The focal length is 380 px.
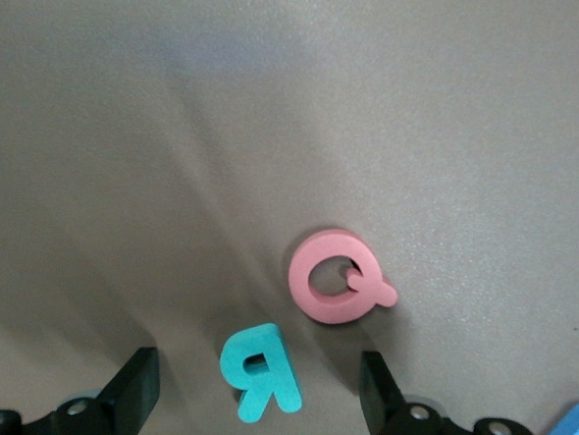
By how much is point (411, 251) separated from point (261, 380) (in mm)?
73

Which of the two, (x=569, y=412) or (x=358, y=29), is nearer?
(x=358, y=29)

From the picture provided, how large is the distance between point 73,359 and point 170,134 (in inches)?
3.84

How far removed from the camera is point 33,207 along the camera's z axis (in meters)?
0.136

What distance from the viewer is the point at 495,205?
133 millimetres

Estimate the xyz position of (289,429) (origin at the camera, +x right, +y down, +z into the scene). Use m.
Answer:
(0.000, 0.086, 0.150)

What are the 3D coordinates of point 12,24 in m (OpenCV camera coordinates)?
(-0.092, -0.064, 0.126)

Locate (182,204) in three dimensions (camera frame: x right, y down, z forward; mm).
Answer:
(-38, -5, 135)

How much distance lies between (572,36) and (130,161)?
0.151m

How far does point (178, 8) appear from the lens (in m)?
0.124

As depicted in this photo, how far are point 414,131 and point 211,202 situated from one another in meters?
0.074

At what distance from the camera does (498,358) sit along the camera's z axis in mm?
143

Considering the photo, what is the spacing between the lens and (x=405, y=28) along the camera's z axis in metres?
0.123

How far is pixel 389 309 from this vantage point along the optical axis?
14.0 cm

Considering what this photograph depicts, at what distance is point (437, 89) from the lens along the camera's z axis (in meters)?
0.126

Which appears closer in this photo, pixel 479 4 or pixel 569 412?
pixel 479 4

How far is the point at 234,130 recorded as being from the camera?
0.130 meters

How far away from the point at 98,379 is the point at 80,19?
132 millimetres

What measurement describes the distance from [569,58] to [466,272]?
0.076 metres

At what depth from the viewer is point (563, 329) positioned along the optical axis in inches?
5.51
